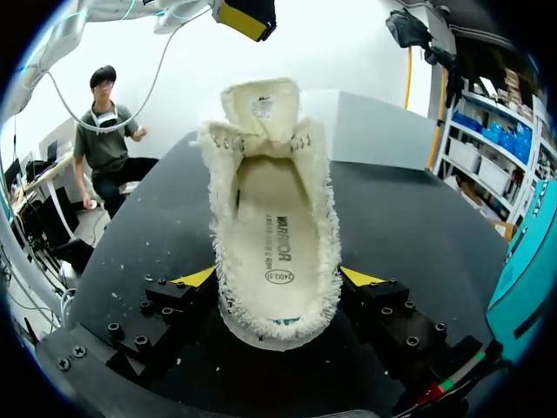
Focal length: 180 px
The depth at the insole located at x=274, y=248 is 5.1 inches.
Of the surface at x=150, y=124 and the surface at x=305, y=318, the lower depth value goes to the surface at x=305, y=318.
In this photo, of the surface at x=279, y=69 and the surface at x=248, y=104, the one closer to the camera is the surface at x=248, y=104.
The surface at x=281, y=91 appears at a camera distance of 5.8 inches.
The surface at x=248, y=104 and the insole located at x=274, y=248 sit about 5.2 inches from each other.
Along the camera's viewing axis, the surface at x=416, y=119 is 11.8 inches out.
The camera sees the surface at x=133, y=160 at a depth of 34.2 inches.
